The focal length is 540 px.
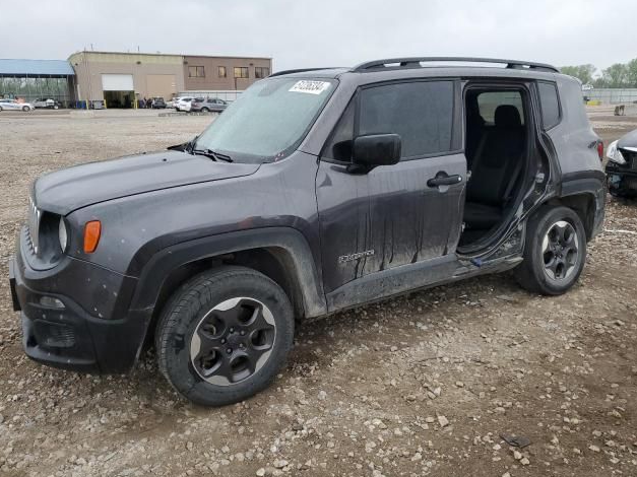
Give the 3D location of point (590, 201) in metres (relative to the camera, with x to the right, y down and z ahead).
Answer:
(2.40, -0.33, 4.72)

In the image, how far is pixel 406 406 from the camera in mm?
3098

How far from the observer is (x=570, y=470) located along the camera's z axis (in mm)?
2578

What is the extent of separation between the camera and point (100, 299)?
8.62 ft

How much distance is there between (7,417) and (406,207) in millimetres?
2661

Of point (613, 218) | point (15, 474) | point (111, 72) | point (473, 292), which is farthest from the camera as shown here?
point (111, 72)

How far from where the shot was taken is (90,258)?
260 cm

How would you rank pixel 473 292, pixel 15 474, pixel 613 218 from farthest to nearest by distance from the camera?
1. pixel 613 218
2. pixel 473 292
3. pixel 15 474

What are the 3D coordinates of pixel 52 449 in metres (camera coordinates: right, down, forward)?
(-1.36, 1.08, 2.75)

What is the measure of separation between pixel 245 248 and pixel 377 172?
102cm

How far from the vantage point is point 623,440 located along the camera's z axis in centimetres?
278

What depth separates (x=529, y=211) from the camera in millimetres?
4306

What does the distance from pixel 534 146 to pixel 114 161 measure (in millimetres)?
3209

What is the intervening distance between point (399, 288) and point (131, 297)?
1.77 m

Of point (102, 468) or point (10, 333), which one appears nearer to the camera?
point (102, 468)

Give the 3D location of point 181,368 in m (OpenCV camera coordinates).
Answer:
(-0.73, 0.69, 2.85)

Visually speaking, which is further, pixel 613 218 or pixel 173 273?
pixel 613 218

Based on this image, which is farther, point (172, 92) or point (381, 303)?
point (172, 92)

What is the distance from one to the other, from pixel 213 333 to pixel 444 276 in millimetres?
1750

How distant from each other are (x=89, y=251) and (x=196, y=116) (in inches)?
1466

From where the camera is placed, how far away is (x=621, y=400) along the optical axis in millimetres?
3142

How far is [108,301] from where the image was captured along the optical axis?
2625mm

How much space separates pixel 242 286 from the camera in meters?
2.92
